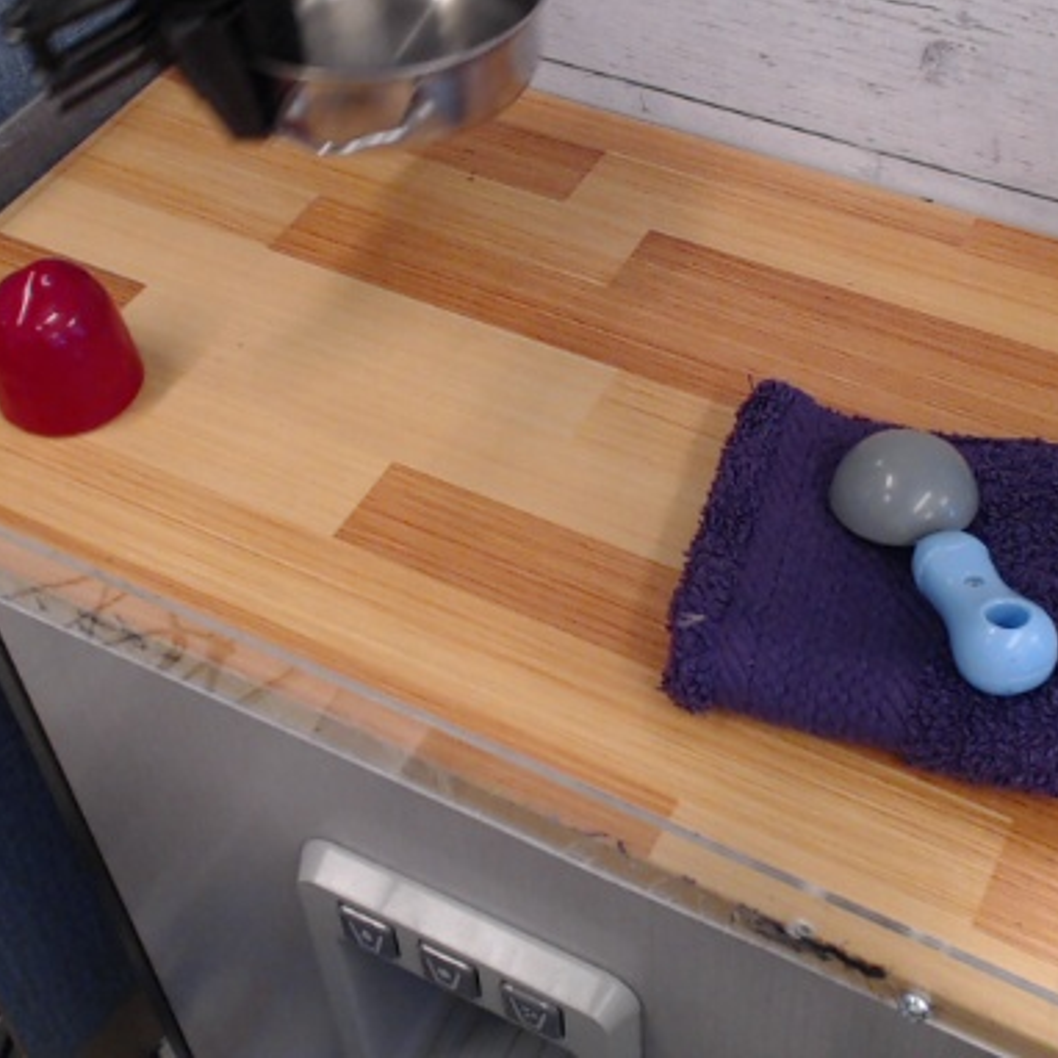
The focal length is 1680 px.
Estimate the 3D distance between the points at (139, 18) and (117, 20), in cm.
0.6
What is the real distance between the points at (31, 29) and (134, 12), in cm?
3.2
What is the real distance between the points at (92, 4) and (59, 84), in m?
0.025
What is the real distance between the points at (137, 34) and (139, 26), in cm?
0.3
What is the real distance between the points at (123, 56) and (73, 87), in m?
0.015
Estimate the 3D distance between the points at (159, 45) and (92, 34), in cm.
1.7
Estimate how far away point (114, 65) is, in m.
0.433
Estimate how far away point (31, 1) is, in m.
0.416
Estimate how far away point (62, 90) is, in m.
0.428
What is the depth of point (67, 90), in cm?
42.9
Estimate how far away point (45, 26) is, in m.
0.411
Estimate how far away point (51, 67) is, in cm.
42.5
